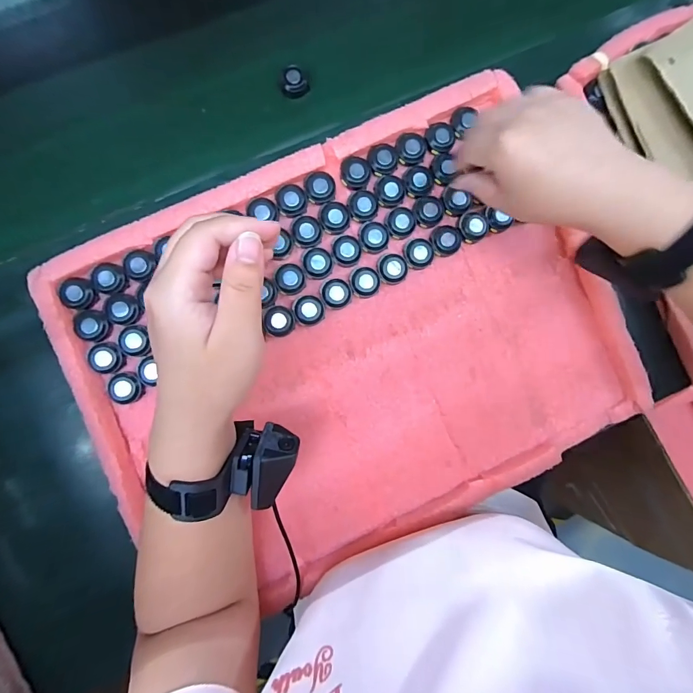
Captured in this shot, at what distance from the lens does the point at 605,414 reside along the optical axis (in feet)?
1.336

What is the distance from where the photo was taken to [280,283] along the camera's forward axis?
1.199ft

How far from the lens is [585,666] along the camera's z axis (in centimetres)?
20.7

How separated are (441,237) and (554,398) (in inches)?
8.01

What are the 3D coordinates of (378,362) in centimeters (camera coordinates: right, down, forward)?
(3.2, 1.6, 38.6)

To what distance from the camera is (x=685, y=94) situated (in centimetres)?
36.9

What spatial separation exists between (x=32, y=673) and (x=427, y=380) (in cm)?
47.3

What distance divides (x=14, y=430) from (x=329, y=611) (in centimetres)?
36.1

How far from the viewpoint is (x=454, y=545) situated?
297mm

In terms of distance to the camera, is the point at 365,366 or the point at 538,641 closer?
the point at 538,641

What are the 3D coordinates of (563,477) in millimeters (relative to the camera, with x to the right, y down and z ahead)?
(468, 283, 836)

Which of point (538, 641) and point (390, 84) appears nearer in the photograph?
point (538, 641)

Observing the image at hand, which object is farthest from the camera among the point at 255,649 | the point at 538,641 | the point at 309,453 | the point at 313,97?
the point at 313,97

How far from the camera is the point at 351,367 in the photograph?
0.383m

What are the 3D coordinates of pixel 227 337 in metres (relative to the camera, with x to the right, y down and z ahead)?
(-0.061, -0.005, 0.197)

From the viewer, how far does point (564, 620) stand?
0.227 meters

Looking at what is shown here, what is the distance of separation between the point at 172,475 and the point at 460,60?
0.525 meters

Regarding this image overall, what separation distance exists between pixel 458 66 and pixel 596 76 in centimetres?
14.7

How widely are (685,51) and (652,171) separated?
9.12 inches

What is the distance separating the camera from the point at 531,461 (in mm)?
384

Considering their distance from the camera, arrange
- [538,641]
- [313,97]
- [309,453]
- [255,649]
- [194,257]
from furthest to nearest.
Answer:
1. [313,97]
2. [309,453]
3. [255,649]
4. [538,641]
5. [194,257]

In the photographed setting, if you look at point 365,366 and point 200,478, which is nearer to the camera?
point 200,478

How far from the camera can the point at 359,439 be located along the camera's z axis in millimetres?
381
